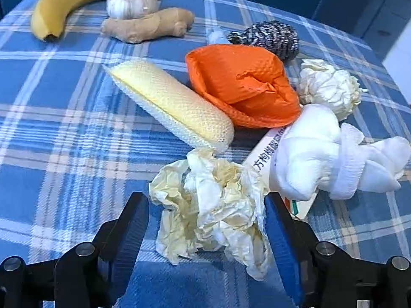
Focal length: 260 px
[request] Depth of the yellow sponge at pixel (170, 104) from the viewer?
[reply] 5.7 in
[request] How far is the blue plaid tablecloth at pixel (14, 137) to the yellow sponge at pixel (170, 104)?
[reply] 4.4 in
[request] I'm wondering whether the yellow sponge at pixel (170, 104) is less wide than 0.5 in.
[reply] No
[request] In three-dimensional space, how far apart are the teal-and-white carton at pixel (266, 154) and the steel-wool scrubber at pixel (270, 37)?
[reply] 5.0 in
[request] Say which is nearer to the lens: the teal-and-white carton at pixel (266, 154) or the steel-wool scrubber at pixel (270, 37).
[reply] The teal-and-white carton
